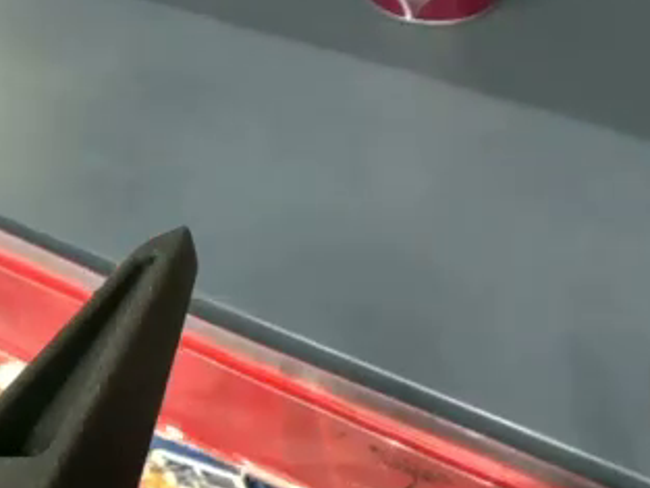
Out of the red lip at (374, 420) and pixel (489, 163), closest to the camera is the red lip at (374, 420).
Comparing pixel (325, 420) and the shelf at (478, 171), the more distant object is the shelf at (478, 171).
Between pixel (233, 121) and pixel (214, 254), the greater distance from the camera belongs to pixel (233, 121).
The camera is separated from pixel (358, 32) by 11.3 inches.
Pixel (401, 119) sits 9.7 inches from the camera.
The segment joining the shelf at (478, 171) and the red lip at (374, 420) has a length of 3.8 inches.
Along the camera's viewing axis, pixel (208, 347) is 7.5 inches out.
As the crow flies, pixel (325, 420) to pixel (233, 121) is 4.8 inches.
